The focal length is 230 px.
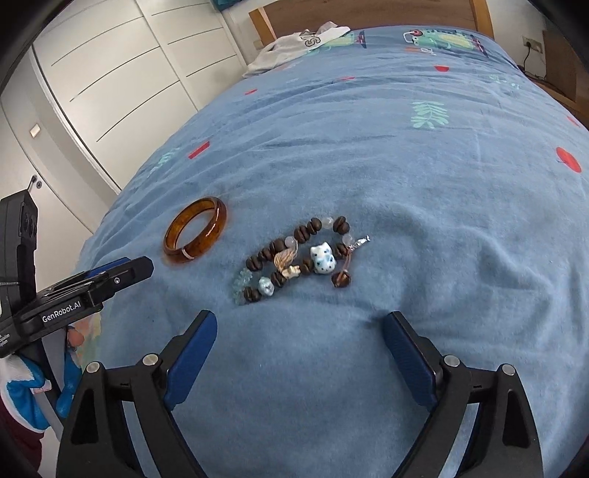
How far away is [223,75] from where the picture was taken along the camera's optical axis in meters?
1.21

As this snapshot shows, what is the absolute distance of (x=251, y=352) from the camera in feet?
0.38

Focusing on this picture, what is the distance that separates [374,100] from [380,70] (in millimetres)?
227

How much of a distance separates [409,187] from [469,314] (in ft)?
0.31

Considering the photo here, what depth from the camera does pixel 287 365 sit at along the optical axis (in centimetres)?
10.4

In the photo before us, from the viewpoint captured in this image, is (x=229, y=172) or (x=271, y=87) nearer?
(x=229, y=172)

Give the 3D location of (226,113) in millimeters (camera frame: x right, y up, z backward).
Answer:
(-179, 334, -458)

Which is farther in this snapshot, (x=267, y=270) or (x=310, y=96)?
(x=310, y=96)

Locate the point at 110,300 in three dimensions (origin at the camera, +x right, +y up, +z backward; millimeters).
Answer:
(-233, -61, -202)

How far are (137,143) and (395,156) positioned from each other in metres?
1.24

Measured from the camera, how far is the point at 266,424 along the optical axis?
0.289ft

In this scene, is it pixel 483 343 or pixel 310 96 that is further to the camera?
pixel 310 96

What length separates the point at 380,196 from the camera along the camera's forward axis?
0.471 ft

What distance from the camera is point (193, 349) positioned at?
8.1 centimetres

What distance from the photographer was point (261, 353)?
0.11m

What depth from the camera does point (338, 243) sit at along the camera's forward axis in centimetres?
13.3

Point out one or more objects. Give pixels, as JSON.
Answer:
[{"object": "beaded bracelet", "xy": [294, 257]}]

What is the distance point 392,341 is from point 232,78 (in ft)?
6.19
